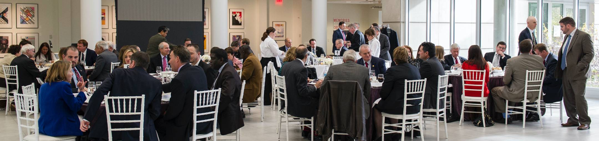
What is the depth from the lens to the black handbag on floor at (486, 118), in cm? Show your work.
Opposite edges: (473, 122), (494, 122)
Physical span parallel to the image plane ≈ 28.6 cm
Span in pixels = 494 - 473 = 21 px
Focal length ≈ 500 px
Depth = focal length · physical span / span in pixels = 500 · 28.6 / 21 = 681.0 cm
